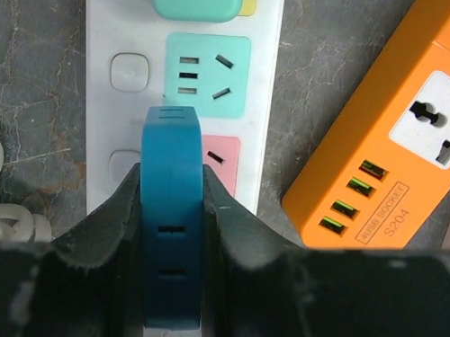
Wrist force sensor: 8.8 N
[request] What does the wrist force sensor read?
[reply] 8.8 N
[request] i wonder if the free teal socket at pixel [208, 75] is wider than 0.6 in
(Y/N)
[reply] Y
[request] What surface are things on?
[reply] A dark grey, marble-patterned surface.
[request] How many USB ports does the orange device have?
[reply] The orange device has four USB ports.
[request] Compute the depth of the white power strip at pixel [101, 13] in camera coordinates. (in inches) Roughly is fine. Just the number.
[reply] 6
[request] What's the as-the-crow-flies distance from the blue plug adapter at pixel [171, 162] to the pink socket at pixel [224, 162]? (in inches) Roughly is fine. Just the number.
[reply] 3
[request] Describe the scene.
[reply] A dark gripper holds a blue plug-like block over a white power strip with teal and pink sockets. To the right is an orange power strip with USB ports and a white socket panel.
